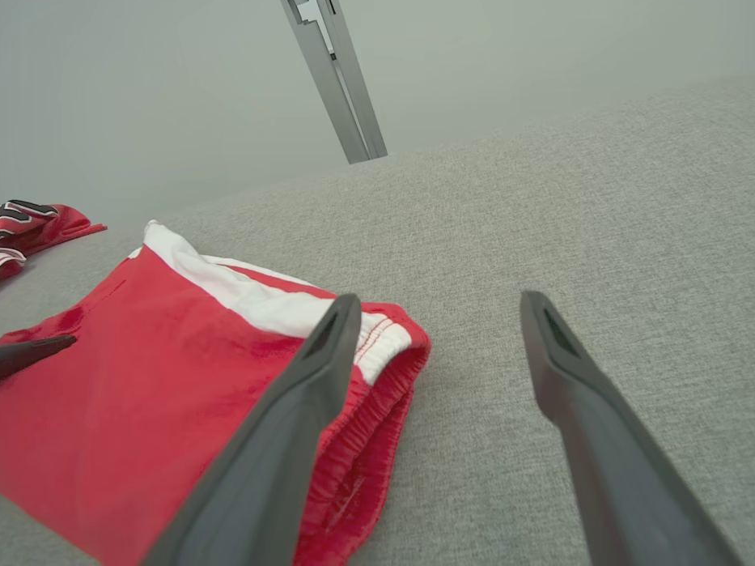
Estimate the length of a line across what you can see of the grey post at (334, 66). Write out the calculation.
True span: about 7.4 cm
Endpoints: (313, 76), (356, 58)
Apparent span = sqrt((356 - 313)^2 + (76 - 58)^2) = 47 px
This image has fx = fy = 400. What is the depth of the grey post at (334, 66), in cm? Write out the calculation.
Depth = focal length * true span / apparent span = 400 * 7.4 / 47 = 63.0 cm
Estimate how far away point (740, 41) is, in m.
0.594
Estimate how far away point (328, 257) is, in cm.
27.8
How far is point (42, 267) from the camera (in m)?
0.413
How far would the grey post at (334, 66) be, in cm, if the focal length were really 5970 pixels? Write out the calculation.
Depth = focal length * true span / apparent span = 5970 * 7.4 / 47 = 940.0 cm
